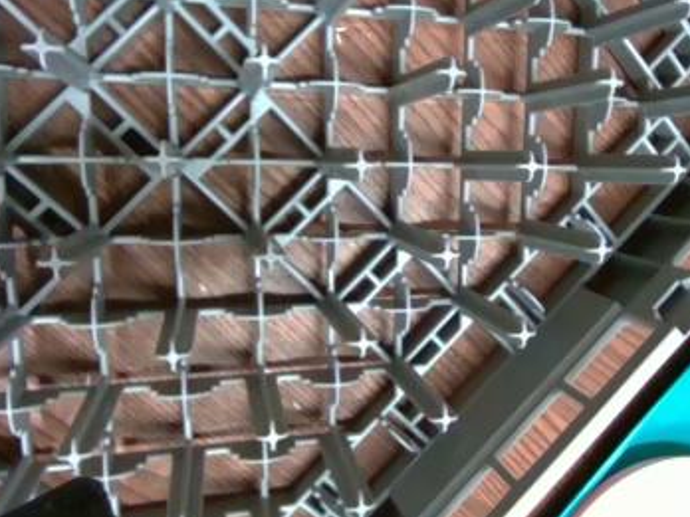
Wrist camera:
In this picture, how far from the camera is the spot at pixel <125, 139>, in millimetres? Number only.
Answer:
323
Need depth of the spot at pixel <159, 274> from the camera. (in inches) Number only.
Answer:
13.3
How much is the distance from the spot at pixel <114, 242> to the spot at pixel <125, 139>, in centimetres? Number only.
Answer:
5.0
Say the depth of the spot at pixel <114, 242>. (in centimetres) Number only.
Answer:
32.5
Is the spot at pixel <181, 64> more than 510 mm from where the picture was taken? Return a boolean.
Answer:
false
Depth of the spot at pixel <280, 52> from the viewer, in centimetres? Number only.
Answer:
32.7
